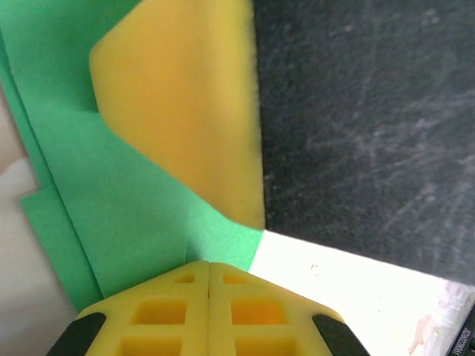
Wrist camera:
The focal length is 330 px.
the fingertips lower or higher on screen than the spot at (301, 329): higher
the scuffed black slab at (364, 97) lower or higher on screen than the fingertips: higher
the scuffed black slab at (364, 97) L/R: right
